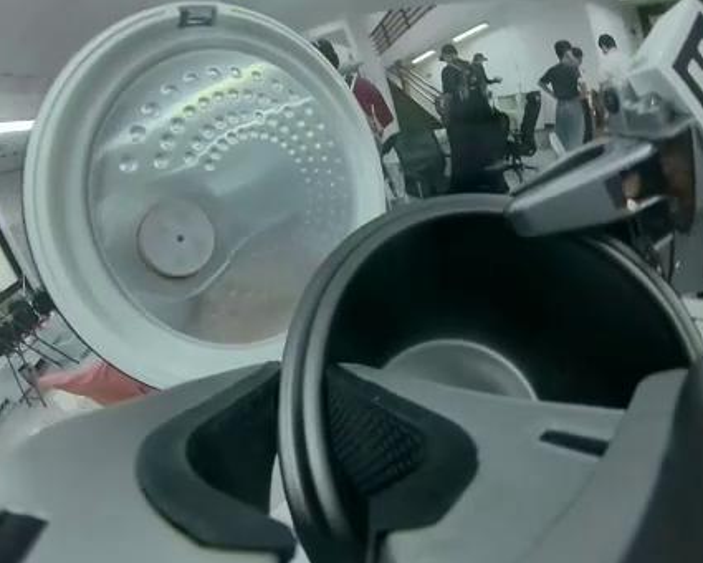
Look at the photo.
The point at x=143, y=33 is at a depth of 64 mm.
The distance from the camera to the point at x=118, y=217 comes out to 89 mm.
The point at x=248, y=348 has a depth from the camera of 165 mm.
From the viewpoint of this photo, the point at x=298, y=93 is 166 mm away.
